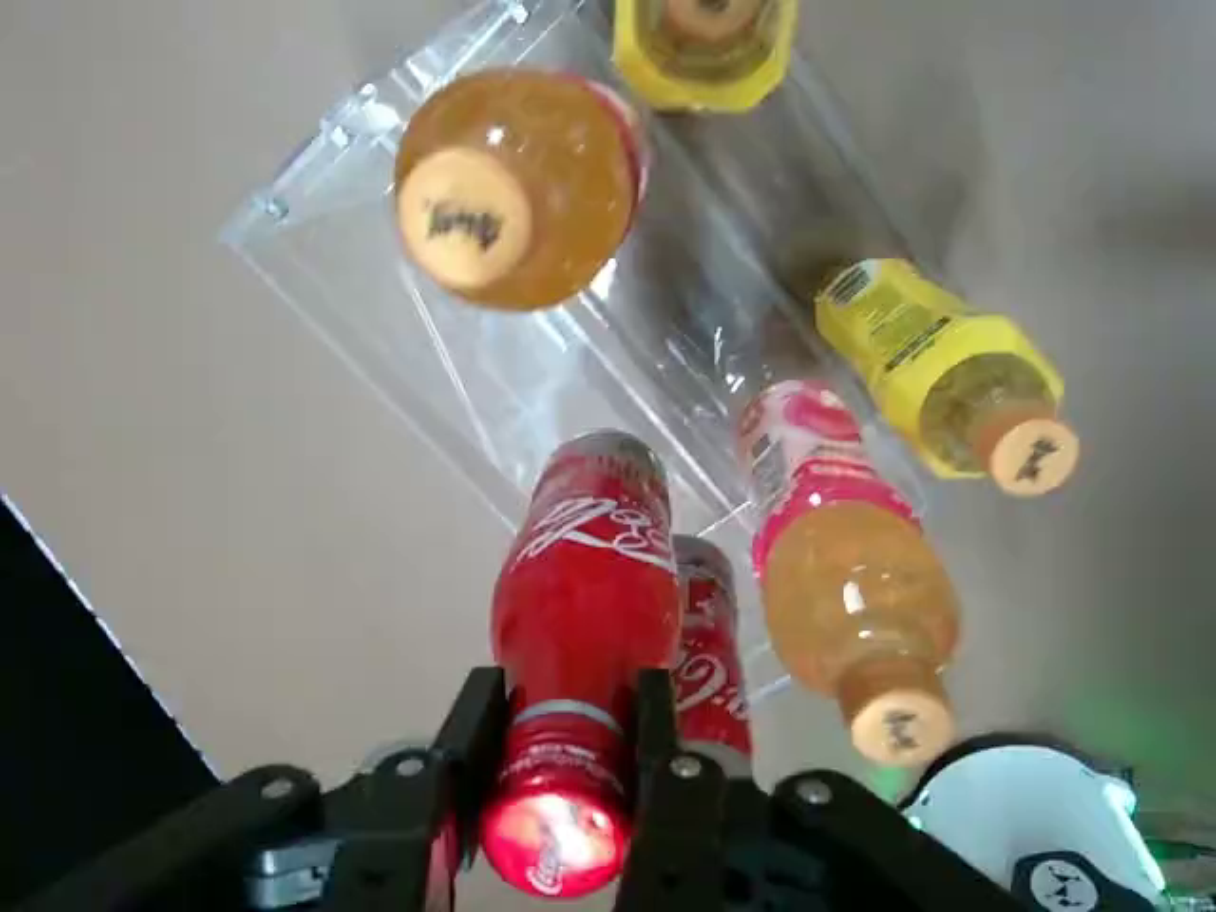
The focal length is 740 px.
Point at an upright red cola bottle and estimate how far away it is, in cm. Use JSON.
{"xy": [591, 588], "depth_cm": 17.2}
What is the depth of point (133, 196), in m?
0.452
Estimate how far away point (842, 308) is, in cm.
40.4
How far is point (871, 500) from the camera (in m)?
0.273
